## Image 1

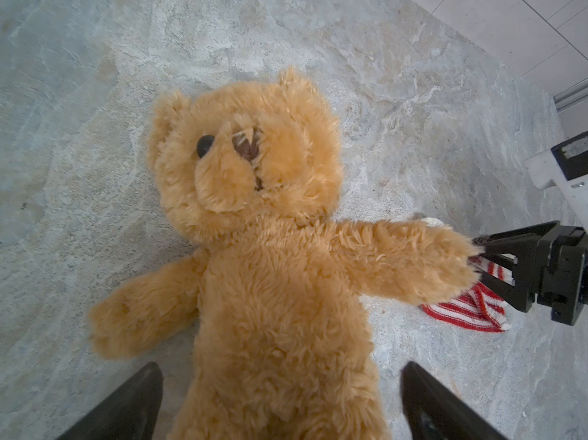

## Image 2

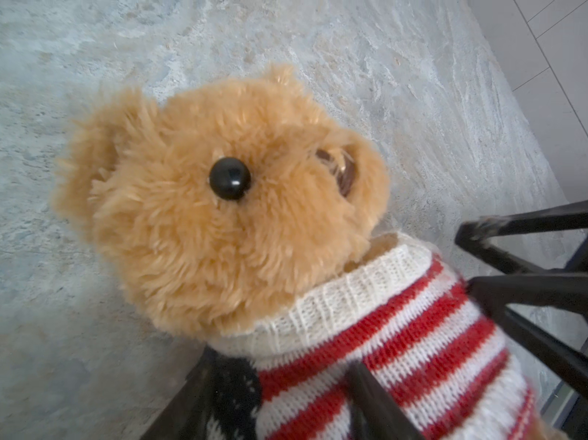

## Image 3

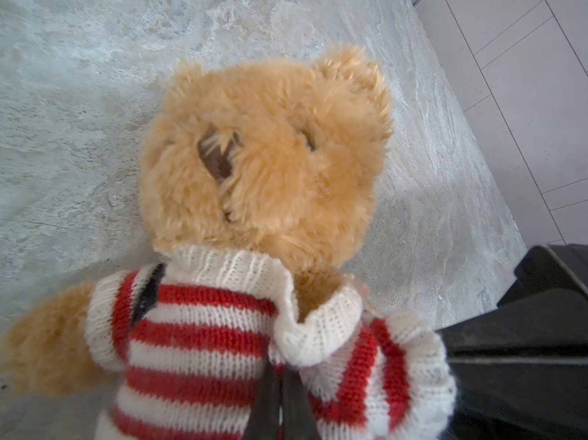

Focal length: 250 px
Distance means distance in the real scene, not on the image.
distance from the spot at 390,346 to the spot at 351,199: 5.8 centimeters
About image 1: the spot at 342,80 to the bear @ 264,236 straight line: 26.5 centimeters
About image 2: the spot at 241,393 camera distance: 7.9 centimeters
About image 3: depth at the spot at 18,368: 9.7 centimeters
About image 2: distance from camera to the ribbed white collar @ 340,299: 8.6 centimeters
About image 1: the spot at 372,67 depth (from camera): 36.0 centimeters
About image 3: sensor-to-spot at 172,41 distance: 21.3 centimeters
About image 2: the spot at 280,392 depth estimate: 7.7 centimeters
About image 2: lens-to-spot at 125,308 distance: 12.2 centimeters
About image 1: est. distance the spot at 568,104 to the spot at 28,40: 102.7 centimeters
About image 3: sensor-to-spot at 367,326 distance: 9.4 centimeters
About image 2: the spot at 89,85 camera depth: 15.0 centimeters
